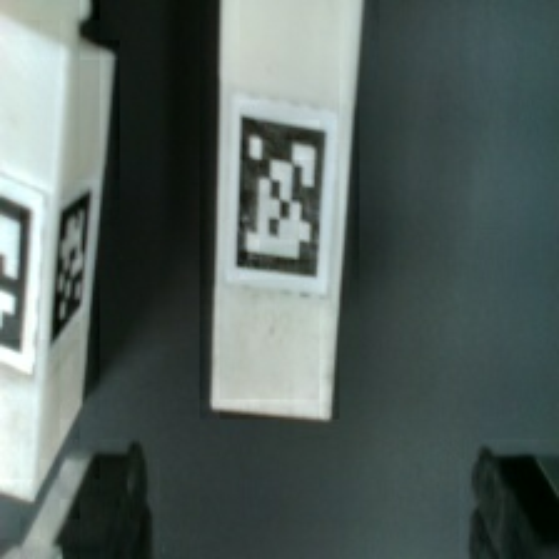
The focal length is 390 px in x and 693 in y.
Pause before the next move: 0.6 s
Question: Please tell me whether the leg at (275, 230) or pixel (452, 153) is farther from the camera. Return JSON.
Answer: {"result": "pixel (452, 153)"}

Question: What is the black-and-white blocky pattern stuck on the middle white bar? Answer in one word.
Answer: Marker

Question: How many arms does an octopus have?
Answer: Eight arms

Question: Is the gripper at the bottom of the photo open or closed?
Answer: Open, fingers wide apart

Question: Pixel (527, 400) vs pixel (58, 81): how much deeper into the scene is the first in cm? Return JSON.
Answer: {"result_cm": 5.8}

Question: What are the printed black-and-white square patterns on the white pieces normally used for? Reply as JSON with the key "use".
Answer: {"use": "letting a camera identify and track objects"}

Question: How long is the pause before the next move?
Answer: 0.6 s

